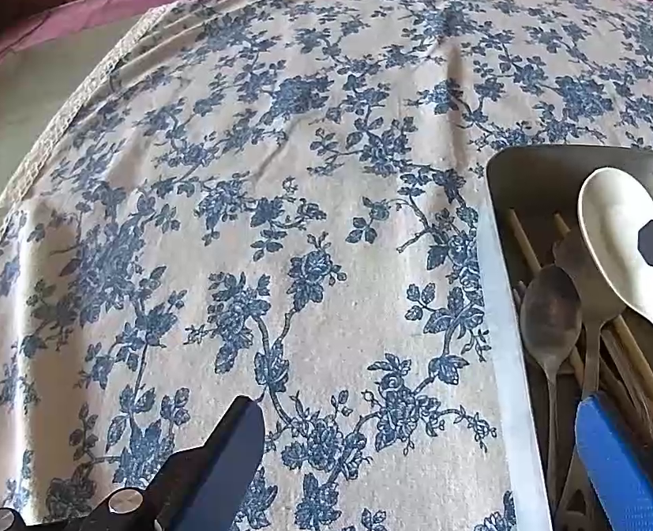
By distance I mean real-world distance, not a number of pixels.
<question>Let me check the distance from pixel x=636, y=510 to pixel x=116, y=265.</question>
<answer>28.8 cm</answer>
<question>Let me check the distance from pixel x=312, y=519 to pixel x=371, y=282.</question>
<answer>12.1 cm</answer>
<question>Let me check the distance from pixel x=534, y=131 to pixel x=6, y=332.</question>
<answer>37.9 cm</answer>
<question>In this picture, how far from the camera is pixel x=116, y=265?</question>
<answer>28.2 cm</answer>
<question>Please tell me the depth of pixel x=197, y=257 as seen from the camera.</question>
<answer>27.6 cm</answer>
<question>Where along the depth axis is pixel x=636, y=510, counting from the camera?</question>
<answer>6.8 cm</answer>
